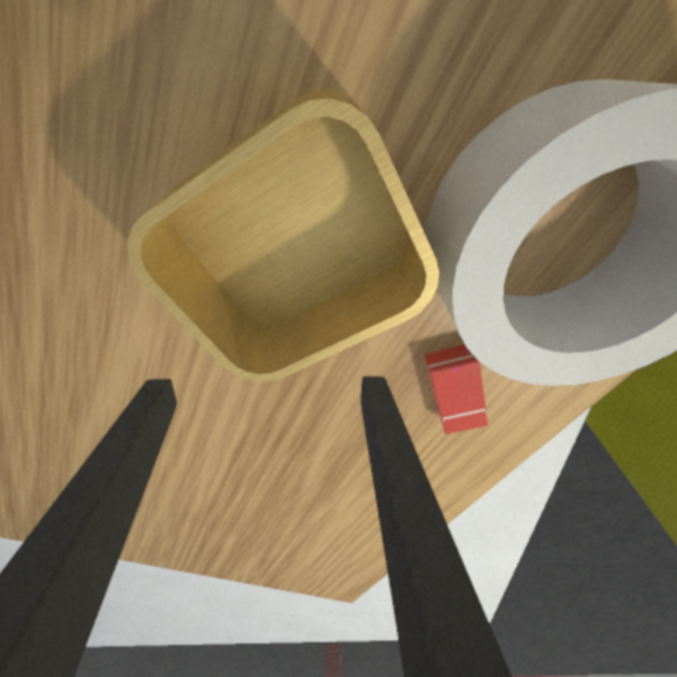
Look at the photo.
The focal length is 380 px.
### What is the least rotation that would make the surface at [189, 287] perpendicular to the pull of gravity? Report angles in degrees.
approx. 90 degrees

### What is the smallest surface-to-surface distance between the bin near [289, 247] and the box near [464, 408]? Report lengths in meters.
approx. 0.058 meters

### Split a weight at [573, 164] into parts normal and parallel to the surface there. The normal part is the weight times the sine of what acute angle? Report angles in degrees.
approx. 90 degrees

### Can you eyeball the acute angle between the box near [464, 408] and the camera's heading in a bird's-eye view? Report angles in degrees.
approx. 14 degrees

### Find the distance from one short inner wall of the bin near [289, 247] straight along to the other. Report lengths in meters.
approx. 0.092 meters

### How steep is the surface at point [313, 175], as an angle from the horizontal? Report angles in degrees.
approx. 0 degrees

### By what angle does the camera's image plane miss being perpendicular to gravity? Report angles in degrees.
approx. 36 degrees

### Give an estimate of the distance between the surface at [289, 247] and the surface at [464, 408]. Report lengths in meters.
approx. 0.139 meters

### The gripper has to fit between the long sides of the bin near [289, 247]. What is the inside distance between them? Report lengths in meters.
approx. 0.078 meters

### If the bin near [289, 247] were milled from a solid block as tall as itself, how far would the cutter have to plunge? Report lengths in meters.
approx. 0.040 meters

